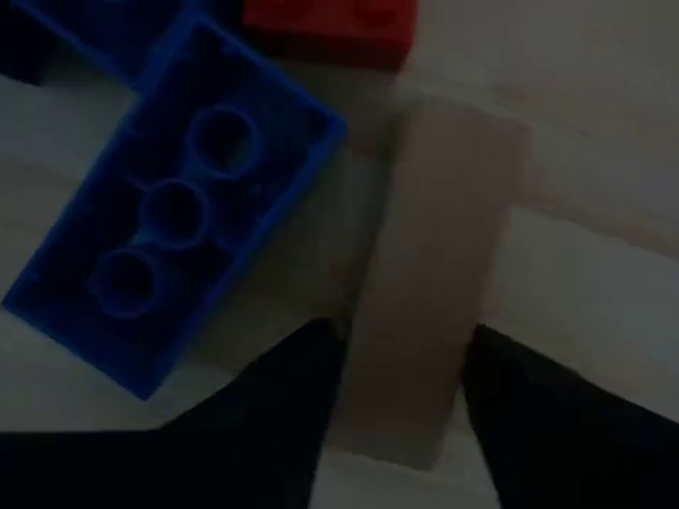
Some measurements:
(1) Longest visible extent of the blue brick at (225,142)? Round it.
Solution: 6 cm
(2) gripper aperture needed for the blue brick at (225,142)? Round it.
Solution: 3 cm
